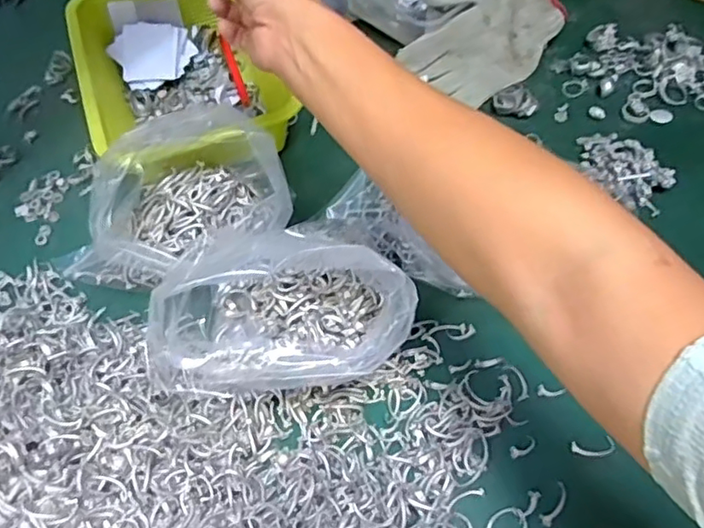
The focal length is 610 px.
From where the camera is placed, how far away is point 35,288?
0.526 meters

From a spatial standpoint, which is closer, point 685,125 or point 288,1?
point 288,1

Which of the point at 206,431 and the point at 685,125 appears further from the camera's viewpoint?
the point at 685,125

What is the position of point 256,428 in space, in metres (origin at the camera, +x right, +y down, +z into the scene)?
(-0.072, 0.125, 0.447)

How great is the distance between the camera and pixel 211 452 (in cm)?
42.8

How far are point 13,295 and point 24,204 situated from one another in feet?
0.352

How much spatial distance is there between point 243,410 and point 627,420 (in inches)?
11.04

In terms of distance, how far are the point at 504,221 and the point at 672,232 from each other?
328mm

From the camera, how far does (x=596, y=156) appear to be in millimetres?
579

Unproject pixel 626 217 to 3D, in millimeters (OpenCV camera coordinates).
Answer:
(124, -20, 282)

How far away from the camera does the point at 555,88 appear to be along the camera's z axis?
0.653 meters

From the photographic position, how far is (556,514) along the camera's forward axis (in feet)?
1.333

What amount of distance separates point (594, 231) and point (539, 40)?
0.450m

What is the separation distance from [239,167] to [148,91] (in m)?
0.172

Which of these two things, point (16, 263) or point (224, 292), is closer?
point (224, 292)

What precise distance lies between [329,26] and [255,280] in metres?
0.192

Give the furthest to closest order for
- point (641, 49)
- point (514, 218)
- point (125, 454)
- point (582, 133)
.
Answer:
point (641, 49) > point (582, 133) > point (125, 454) > point (514, 218)

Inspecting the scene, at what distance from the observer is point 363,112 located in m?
0.341

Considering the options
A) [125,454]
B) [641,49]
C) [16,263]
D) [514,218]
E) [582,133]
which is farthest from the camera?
[641,49]

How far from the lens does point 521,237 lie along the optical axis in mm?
289

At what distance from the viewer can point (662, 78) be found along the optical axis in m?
0.639

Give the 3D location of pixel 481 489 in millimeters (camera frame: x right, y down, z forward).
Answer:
(90, 158, 417)

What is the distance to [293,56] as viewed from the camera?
369 millimetres
